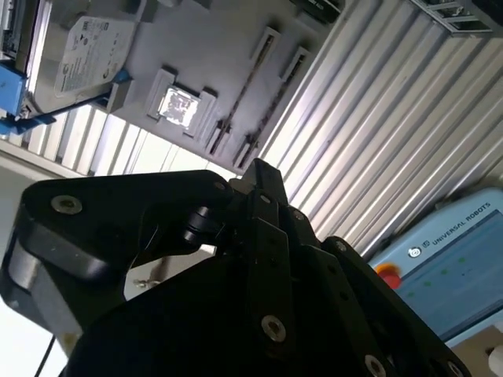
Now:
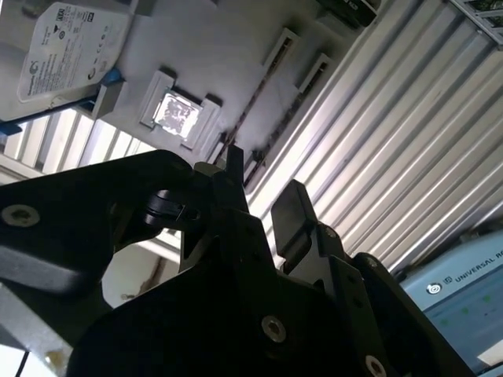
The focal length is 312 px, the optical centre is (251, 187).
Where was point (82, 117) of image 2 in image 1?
[97, 112]
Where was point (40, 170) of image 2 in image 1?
[60, 163]
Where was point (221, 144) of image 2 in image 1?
[218, 130]
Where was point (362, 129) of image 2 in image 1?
[341, 112]
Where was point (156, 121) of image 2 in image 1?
[161, 113]
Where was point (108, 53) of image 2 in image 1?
[119, 56]
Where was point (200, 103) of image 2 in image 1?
[198, 95]
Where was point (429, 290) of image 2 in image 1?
[410, 254]
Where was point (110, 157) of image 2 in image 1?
[121, 148]
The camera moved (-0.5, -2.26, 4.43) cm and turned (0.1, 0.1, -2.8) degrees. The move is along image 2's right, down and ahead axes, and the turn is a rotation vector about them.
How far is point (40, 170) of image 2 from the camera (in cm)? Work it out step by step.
Match in image 1: (60, 163)
Lens distortion: small
Without the rotation = (60, 163) rotated by (-0.1, -0.1, 2.8) degrees = (61, 154)
Shift in x = 61 − 40 = 21 px
Pixels from centre = 61 − 251 = -190 px
Depth = (focal length × move right − pixels from centre × move ahead) ÷ shift = (312 × (-0.5) − (-190) × 4.43) ÷ 21 = (-156 − (-841.7)) ÷ 21 = 685.7 ÷ 21 = 32.7 cm
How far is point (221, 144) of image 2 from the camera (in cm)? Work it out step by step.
Match in image 1: (218, 130)
Lens distortion: small
Without the rotation = (218, 130) rotated by (-0.1, -0.1, 2.8) degrees = (220, 129)
Shift in y = 129 − 144 = -15 px
Pixels from centre = 129 − 187 = -58 px
Depth = (focal length × move down − pixels from centre × move ahead) ÷ shift = (312 × (-2.26) − (-58) × 4.43) ÷ (-15) = (-705.12 − (-256.94)) ÷ (-15) = -448.18 ÷ (-15) = 29.9 cm
